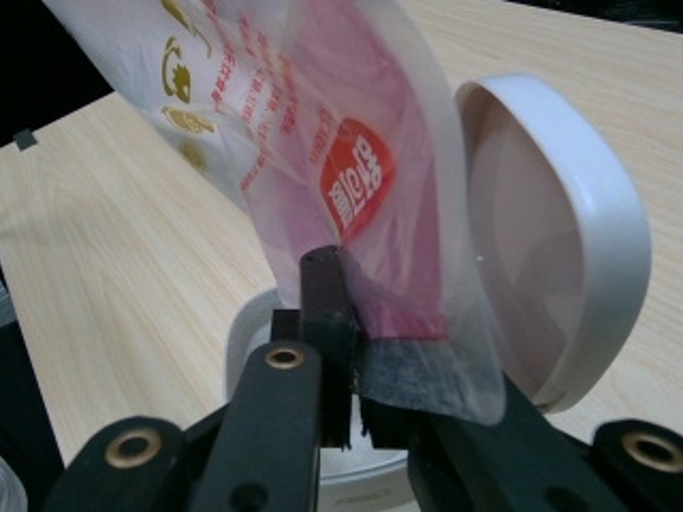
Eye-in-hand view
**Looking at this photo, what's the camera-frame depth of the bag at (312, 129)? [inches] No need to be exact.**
4in.

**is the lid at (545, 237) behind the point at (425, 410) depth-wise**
Yes.

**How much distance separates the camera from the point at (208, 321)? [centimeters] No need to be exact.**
30cm.

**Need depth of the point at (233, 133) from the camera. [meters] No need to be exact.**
0.14m.

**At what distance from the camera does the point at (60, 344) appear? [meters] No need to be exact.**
0.31m.

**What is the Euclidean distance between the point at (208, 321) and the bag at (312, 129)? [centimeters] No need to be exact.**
24cm.

